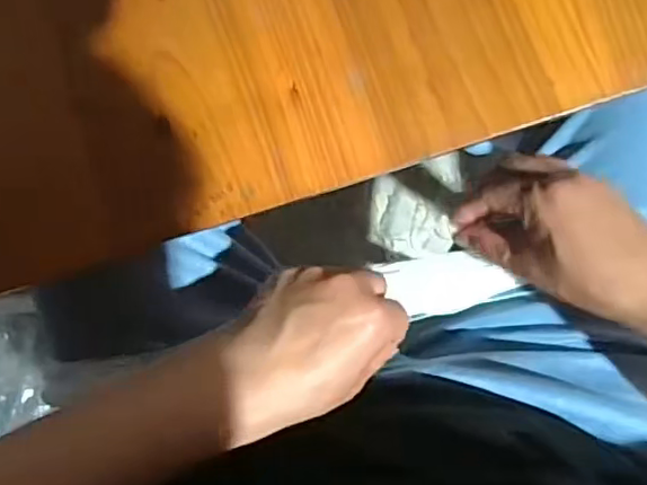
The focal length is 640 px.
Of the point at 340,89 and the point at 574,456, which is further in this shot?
the point at 574,456

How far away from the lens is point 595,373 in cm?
44.4

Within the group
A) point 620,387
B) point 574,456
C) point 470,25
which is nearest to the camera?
point 470,25

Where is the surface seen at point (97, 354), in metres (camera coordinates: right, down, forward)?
(-0.143, 0.069, 0.396)

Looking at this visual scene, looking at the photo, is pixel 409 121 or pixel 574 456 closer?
pixel 409 121

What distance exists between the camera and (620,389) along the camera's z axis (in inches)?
17.25

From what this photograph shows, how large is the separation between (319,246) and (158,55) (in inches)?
29.31

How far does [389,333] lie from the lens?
366 mm

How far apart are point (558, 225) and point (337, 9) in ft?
0.59

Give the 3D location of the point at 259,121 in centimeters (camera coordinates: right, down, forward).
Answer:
(-3.2, -6.0, 30.5)

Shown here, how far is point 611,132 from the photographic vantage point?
19.82 inches

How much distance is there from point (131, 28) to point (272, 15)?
0.07m

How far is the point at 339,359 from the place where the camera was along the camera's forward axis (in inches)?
13.56

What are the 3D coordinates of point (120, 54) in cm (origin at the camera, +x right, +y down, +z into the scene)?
(-10.3, -9.5, 30.3)

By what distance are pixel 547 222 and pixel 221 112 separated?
0.20m

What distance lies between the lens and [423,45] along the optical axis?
30.0 centimetres

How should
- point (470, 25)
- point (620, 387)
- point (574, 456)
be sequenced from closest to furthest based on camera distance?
1. point (470, 25)
2. point (574, 456)
3. point (620, 387)

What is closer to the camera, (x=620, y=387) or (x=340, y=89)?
(x=340, y=89)

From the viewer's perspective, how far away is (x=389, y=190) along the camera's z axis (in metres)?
1.03

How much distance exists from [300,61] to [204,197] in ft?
0.27

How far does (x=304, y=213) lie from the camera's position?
1.03 meters

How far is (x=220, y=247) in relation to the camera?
1.417ft

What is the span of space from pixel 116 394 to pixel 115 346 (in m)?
0.06
